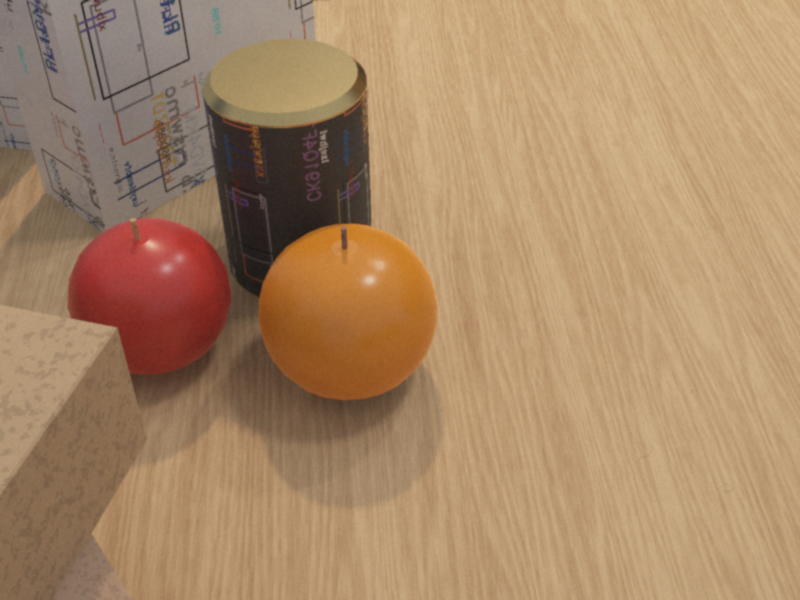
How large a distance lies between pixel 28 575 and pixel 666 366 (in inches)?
11.57

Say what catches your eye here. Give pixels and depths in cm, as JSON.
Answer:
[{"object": "can", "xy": [286, 148], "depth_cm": 44.2}]

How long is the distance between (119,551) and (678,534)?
8.67 inches

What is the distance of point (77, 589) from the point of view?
0.322 metres

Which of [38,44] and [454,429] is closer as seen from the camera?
[454,429]

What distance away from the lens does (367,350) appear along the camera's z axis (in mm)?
416

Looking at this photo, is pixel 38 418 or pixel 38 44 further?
pixel 38 44

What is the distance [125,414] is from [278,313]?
3.72 inches

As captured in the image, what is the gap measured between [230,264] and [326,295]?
116 mm

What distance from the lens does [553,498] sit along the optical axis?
16.48 inches

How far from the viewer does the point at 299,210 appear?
1.523 ft

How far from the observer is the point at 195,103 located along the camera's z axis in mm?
554

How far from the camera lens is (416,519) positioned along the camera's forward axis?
0.412 meters

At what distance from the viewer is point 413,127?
24.72 inches

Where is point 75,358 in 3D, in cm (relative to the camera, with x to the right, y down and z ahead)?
(-10.1, 1.8, 31.8)

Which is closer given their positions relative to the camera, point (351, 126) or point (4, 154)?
point (351, 126)

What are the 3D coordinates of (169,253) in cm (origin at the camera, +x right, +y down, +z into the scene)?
(-9.9, -2.0, 43.8)

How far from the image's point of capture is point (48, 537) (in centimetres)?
30.9
